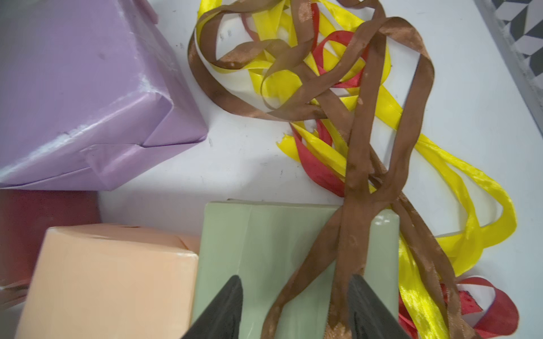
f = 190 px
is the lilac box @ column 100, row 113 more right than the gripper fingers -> No
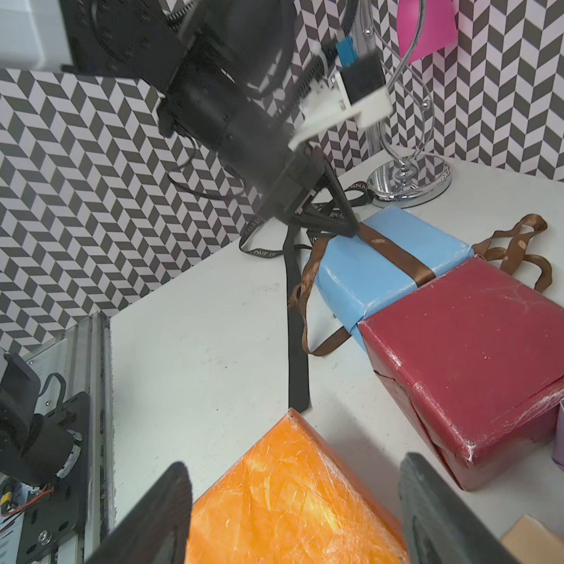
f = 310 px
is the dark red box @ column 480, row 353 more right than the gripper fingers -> Yes
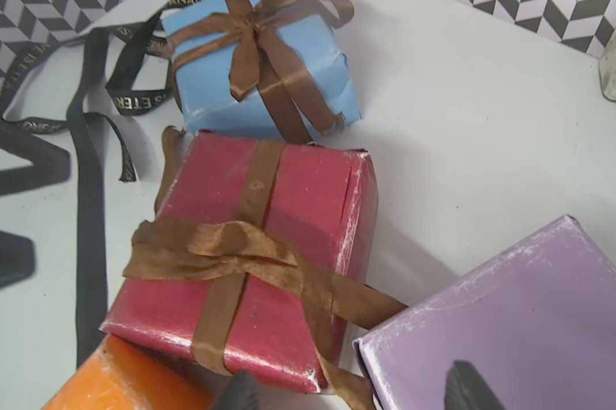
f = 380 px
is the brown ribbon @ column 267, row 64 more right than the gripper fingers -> No
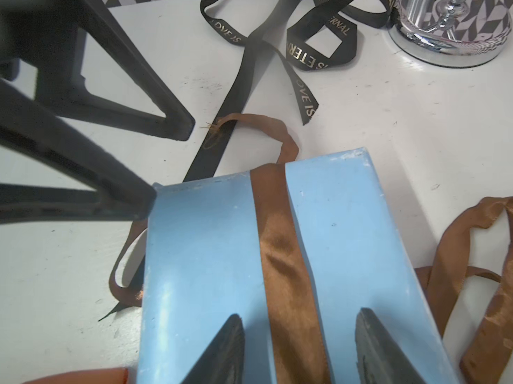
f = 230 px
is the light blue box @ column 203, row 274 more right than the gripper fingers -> No
